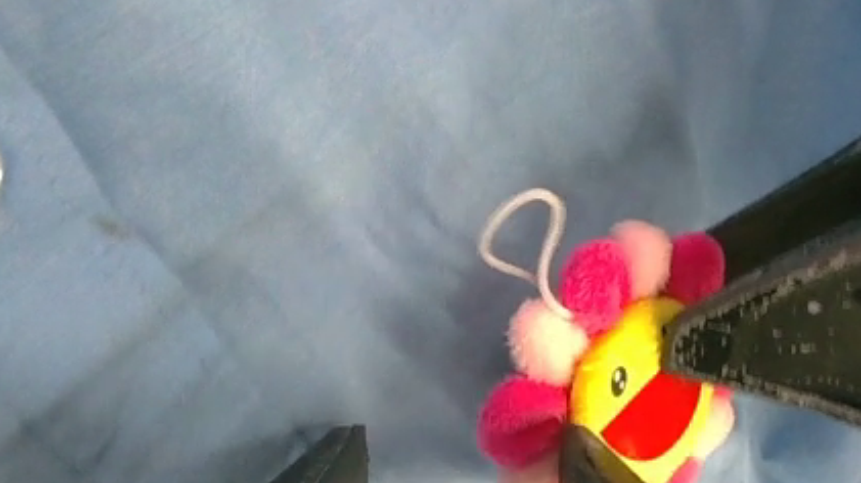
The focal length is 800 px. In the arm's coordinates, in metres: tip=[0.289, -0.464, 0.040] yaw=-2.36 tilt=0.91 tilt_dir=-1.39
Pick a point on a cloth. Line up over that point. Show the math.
Cloth: pixel (264, 76)
Going straight down, the gripper lands at: (459, 446)
Gap right in the picture ≈ -0.031 m
Gap up in the picture ≈ 0.066 m
Picture right, in the arm's axes = (cos(yaw), sin(yaw)) = (cos(-2.36), sin(-2.36)) = (-0.710, -0.704)
Picture up, in the arm's axes = (-sin(yaw), cos(yaw)) = (0.704, -0.710)
Move = gap right · picture right + gap up · picture up = -0.031 · (-0.710, -0.704) + 0.066 · (0.704, -0.710) = (0.068, -0.025) m
Goal = tip + move = (0.289, -0.464) + (0.068, -0.025) = (0.357, -0.489) m
Length of the move = √(0.068² + (-0.025)²) = 0.072 m
Lined up before the move (within 0.02 m)? 0.072 ≥ 0.02, so no
